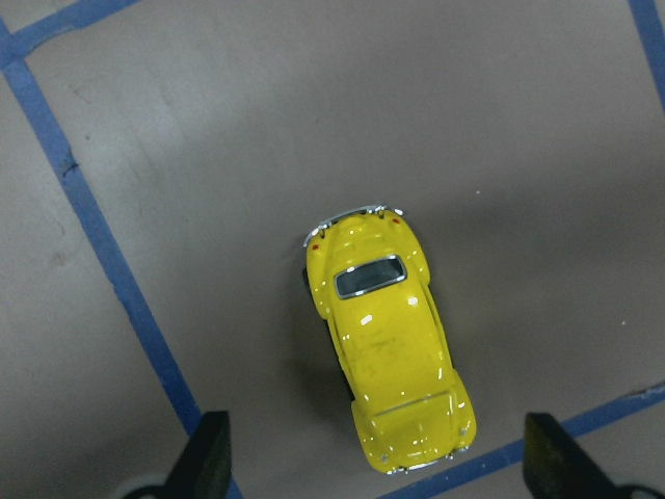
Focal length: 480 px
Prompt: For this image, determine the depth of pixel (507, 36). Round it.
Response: approximately 19cm

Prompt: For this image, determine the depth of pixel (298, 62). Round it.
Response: approximately 19cm

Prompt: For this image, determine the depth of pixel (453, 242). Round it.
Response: approximately 20cm

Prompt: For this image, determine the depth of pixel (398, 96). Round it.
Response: approximately 20cm

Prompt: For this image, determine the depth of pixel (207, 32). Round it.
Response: approximately 19cm

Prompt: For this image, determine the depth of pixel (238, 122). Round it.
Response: approximately 20cm

